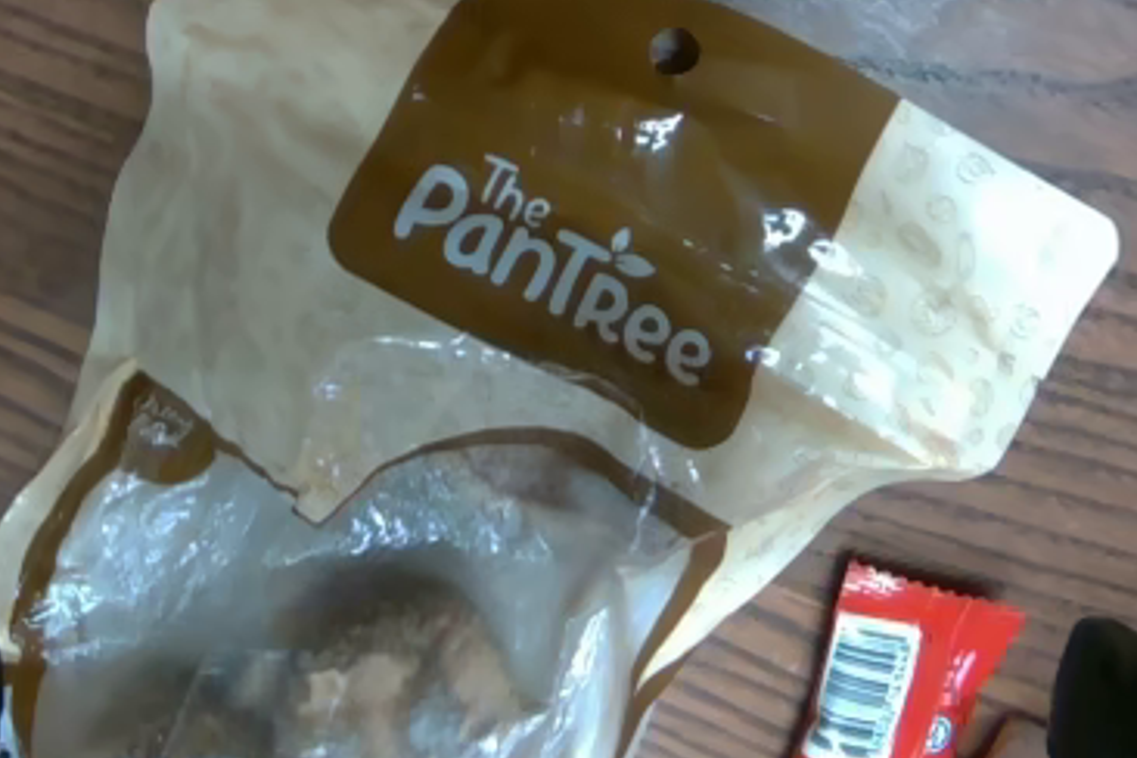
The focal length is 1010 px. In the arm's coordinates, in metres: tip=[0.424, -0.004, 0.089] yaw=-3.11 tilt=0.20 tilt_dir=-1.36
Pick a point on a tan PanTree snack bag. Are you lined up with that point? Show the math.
Tan PanTree snack bag: at (576, 293)
Going straight down, the gripper lands at: (521, 421)
Error right in the image ≈ 0.008 m
Error up in the image ≈ 0.021 m
Image right, in the arm's axes = (cos(yaw), sin(yaw)) = (cos(-3.11), sin(-3.11)) = (-1.000, -0.032)
Image up, in the arm's axes = (-sin(yaw), cos(yaw)) = (0.032, -1.000)
Move = error right · image right + error up · image up = 0.008 · (-1.000, -0.032) + 0.021 · (0.032, -1.000) = (-0.007, -0.021) m
Target = tip + move = (0.424, -0.004) + (-0.007, -0.021) = (0.417, -0.025) m
Distance to move = √((-0.007)² + (-0.021)²) = 0.022 m
Lined up (within 0.02 m)? 0.022 ≥ 0.02, so no
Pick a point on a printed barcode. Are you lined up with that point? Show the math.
Printed barcode: at (871, 653)
Going straight down, the gripper lands at: (521, 421)
Error right in the image ≈ 0.065 m
Error up in the image ≈ -0.052 m
Image right, in the arm's axes = (cos(yaw), sin(yaw)) = (cos(-3.11), sin(-3.11)) = (-1.000, -0.032)
Image up, in the arm's axes = (-sin(yaw), cos(yaw)) = (0.032, -1.000)
Move = error right · image right + error up · image up = 0.065 · (-1.000, -0.032) + (-0.052) · (0.032, -1.000) = (-0.067, 0.050) m
Target = tip + move = (0.424, -0.004) + (-0.067, 0.050) = (0.357, 0.046) m
Distance to move = √((-0.067)² + 0.050²) = 0.084 m
Lined up (within 0.02 m)? 0.084 ≥ 0.02, so no
